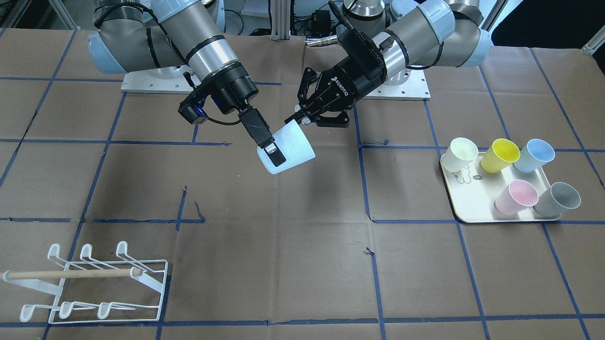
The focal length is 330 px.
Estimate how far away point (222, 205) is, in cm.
86.5
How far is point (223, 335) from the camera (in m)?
0.716
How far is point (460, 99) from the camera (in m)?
1.096
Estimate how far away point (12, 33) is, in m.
1.151
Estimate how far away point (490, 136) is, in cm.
102.9
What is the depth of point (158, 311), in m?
0.731
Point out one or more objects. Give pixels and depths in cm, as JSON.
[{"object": "white wire cup rack", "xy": [126, 289], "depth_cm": 75.2}]
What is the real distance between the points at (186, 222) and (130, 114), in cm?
41.4
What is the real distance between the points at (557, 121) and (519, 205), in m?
0.450
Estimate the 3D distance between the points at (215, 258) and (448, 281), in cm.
56.8
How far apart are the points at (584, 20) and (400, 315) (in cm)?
214.6
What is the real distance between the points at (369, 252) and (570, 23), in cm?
207.9
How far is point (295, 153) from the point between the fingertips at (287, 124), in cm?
6.3
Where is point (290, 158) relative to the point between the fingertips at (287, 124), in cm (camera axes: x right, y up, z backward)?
0.6, -6.1, 2.8
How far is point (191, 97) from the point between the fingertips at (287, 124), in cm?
16.8
